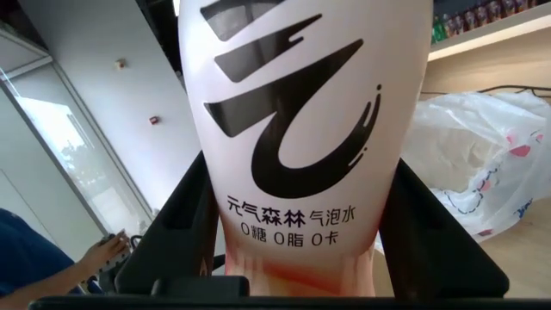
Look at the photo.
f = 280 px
I'd like to know the distance between the point at (268, 156) and the point at (509, 224). (in cm)
Answer: approximately 35.8cm
Estimate how far the point at (447, 161) lies from the point at (157, 257) in the physical scene. (in cm)
Answer: approximately 54.6cm
How far does the point at (160, 275) lie from the point of view of this shot, in cm?
Answer: approximately 6.5cm
From the camera, how far is the point at (346, 275), in cm?
Answer: approximately 9.0cm
Give me the range from the camera to the point at (509, 224). (in cm)
Answer: approximately 30.4cm
Quick check: how far is the point at (177, 244) from the point at (346, 275), in cm?
Answer: approximately 5.4cm
Which is farther out, the point at (177, 244) or the point at (447, 161)?
Answer: the point at (447, 161)
I want to know how far the point at (157, 257) is from the camera. (in cm)
Answer: approximately 6.9cm
